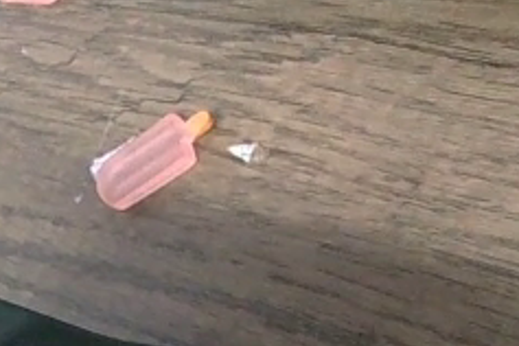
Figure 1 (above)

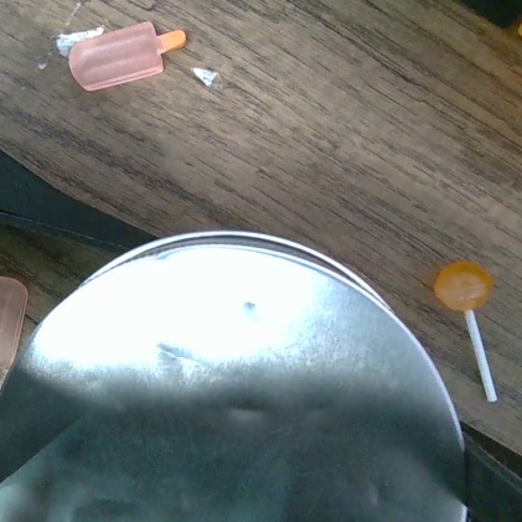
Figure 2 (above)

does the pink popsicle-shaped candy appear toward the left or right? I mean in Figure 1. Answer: Left.
